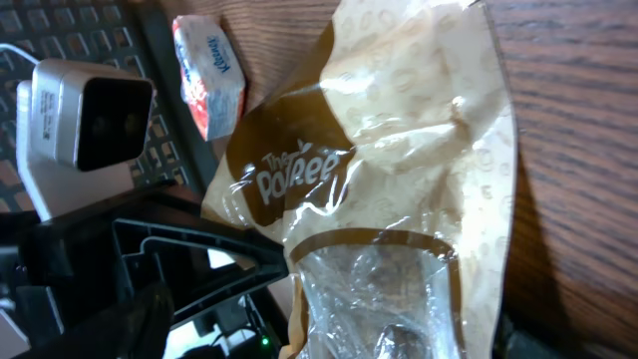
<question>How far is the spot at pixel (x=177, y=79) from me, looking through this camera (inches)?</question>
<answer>15.9 in.</answer>
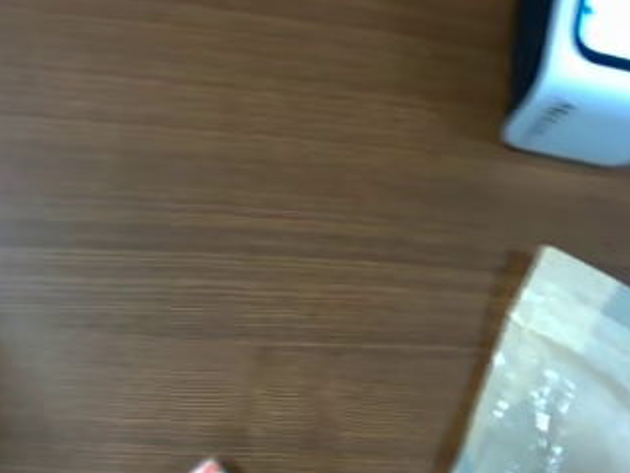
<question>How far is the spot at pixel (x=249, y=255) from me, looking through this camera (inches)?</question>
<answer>13.0 in.</answer>
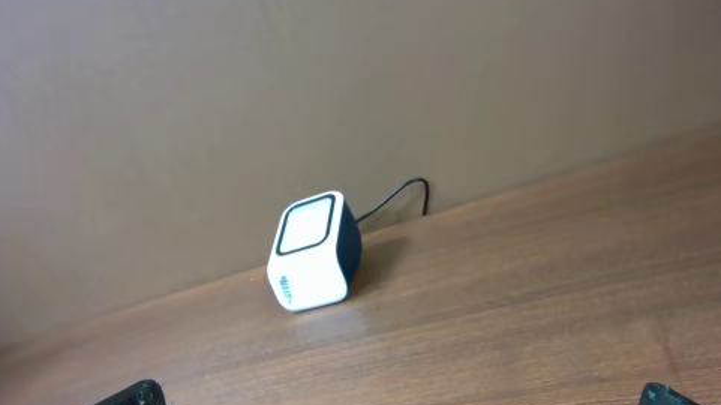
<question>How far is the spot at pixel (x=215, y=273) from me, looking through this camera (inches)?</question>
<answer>29.9 in.</answer>
